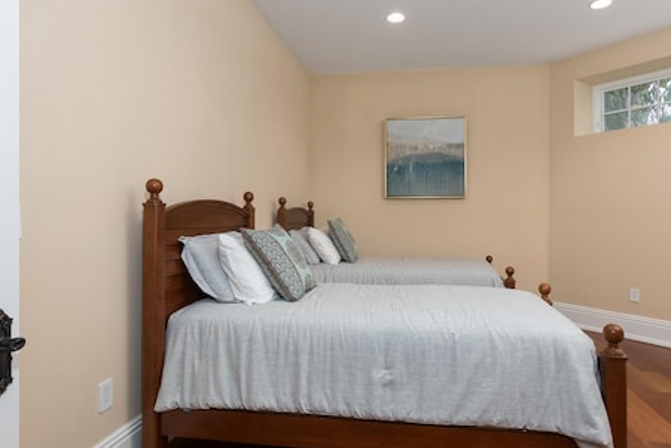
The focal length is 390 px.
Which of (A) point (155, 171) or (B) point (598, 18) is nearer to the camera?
(A) point (155, 171)

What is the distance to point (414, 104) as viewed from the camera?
4245mm

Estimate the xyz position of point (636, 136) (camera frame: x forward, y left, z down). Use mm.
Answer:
(3312, -2722, -794)

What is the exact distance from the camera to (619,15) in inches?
114

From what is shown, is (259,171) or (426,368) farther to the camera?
(259,171)

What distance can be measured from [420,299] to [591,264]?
9.03 ft

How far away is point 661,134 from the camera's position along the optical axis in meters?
3.15

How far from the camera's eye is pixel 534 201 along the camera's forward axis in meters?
4.03

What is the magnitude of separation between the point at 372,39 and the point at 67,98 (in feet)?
8.85

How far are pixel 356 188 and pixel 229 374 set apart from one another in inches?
118

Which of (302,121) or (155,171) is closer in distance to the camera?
(155,171)

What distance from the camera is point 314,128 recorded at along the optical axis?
447 centimetres

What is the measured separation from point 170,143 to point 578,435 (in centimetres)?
213

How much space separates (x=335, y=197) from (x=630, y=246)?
2.93 meters

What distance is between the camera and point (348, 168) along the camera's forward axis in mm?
4414

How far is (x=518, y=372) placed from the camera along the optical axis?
1.42m

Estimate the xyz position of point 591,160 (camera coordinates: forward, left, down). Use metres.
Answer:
(3.62, -2.51, -0.63)

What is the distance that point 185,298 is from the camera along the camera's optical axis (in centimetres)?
193

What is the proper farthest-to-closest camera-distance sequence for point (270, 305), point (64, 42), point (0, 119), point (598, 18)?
point (598, 18) → point (270, 305) → point (64, 42) → point (0, 119)

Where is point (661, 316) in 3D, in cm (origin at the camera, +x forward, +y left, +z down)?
(319, -282, 79)

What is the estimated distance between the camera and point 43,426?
140 cm

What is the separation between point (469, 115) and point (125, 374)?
381 cm

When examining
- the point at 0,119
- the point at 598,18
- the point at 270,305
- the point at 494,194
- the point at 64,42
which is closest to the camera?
the point at 0,119
